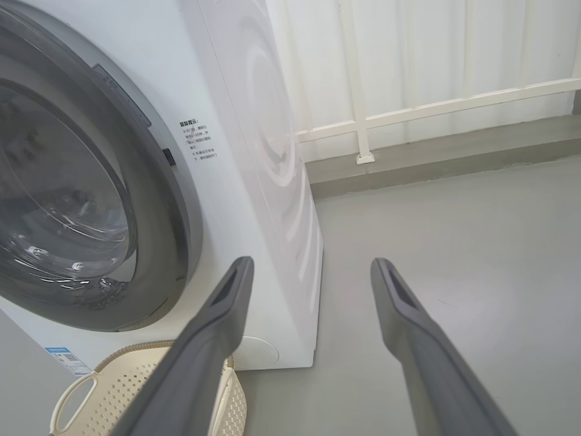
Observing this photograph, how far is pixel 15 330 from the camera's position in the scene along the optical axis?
0.967m

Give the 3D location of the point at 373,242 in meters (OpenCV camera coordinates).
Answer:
(0.251, 0.076, 0.900)

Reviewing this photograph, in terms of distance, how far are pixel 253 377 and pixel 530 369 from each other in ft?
1.695

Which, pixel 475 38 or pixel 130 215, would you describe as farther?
pixel 475 38

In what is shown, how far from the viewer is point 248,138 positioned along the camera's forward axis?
0.411 meters

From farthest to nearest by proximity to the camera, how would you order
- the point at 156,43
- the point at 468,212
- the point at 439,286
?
the point at 468,212
the point at 439,286
the point at 156,43

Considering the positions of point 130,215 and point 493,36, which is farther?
point 493,36

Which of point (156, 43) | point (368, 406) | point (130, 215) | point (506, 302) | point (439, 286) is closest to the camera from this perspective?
point (156, 43)

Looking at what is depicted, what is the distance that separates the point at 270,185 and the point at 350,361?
385mm

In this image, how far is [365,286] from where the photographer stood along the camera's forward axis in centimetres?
75.3

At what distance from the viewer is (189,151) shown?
36.1cm

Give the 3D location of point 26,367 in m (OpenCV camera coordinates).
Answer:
(-0.744, 0.420, 0.797)

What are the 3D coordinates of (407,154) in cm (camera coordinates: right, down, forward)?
(47.9, -26.0, 122.7)

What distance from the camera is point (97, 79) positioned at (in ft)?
0.974

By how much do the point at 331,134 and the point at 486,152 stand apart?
1.916ft

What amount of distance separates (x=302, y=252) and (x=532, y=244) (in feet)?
1.973

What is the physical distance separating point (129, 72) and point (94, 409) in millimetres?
565

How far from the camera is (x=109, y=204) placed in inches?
16.75

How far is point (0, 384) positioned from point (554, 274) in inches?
56.32

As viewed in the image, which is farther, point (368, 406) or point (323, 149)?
point (323, 149)

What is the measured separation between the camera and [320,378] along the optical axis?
559 mm

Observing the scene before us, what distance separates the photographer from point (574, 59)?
40.32 inches

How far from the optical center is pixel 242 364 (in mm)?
570
